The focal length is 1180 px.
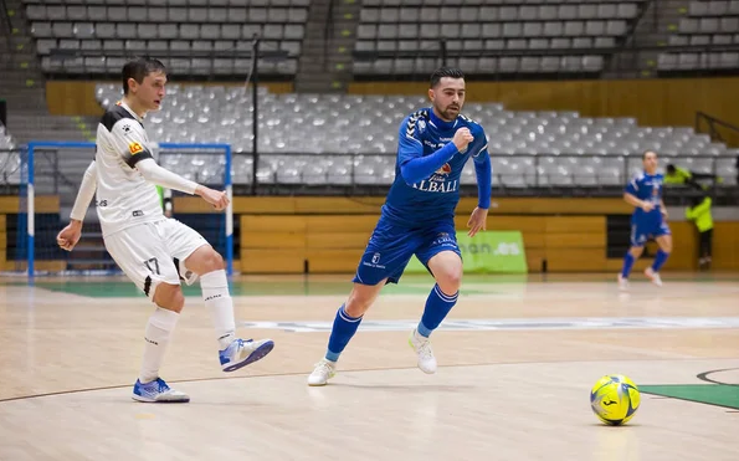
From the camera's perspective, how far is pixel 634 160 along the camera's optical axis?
2464cm

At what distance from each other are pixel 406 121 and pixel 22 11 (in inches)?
842

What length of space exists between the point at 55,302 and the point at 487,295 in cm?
598

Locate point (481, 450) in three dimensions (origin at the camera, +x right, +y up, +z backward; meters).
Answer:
(0.49, -0.95, -5.11)

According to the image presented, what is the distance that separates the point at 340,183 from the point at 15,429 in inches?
700

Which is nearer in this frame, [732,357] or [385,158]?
[732,357]

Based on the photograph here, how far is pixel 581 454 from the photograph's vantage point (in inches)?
197

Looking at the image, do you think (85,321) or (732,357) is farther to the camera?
(85,321)

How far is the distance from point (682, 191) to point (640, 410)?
60.9ft

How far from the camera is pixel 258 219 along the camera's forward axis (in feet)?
73.2

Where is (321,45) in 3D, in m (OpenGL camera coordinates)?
(-1.16, 4.43, -28.22)

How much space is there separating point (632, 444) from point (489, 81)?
2295 cm

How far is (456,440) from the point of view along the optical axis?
5375 mm

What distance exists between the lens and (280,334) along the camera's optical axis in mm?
10796

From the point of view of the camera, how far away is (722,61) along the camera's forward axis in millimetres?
27585

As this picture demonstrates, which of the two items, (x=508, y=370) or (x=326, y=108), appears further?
(x=326, y=108)

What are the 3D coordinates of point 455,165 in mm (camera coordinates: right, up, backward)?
(552, 416, -7590)

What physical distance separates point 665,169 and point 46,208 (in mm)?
12609

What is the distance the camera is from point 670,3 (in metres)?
29.1

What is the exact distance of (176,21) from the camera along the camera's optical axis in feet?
89.6

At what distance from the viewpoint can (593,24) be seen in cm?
2843

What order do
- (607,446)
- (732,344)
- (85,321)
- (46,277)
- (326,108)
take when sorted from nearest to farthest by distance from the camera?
(607,446) < (732,344) < (85,321) < (46,277) < (326,108)

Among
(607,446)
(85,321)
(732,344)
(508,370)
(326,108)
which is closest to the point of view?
(607,446)
